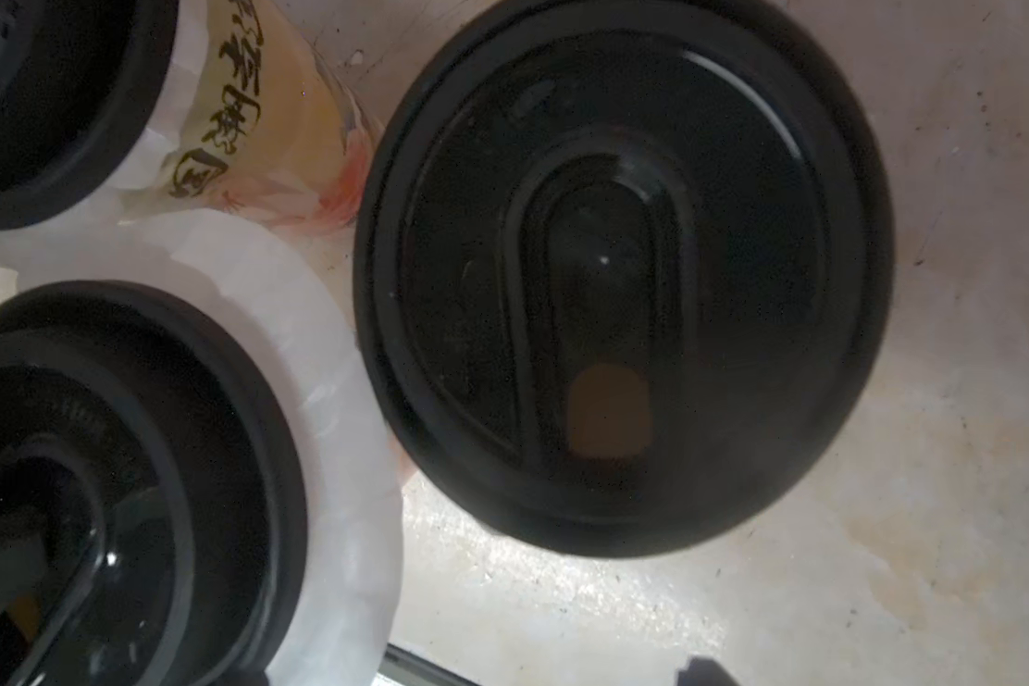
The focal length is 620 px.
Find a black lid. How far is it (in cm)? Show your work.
Location: (624, 226)
Edges: (367, 193), (881, 328)
Span in pixels = √((881 − 367)² + (328 − 193)²) = 531 px
Actual span ≈ 8.2 cm
Distance = focal length × actual span ÷ span in pixels = 620 × 8.2 ÷ 531 = 9.6 cm
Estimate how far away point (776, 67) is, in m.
0.088
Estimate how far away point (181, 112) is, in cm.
13.8
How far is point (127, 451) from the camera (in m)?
0.112
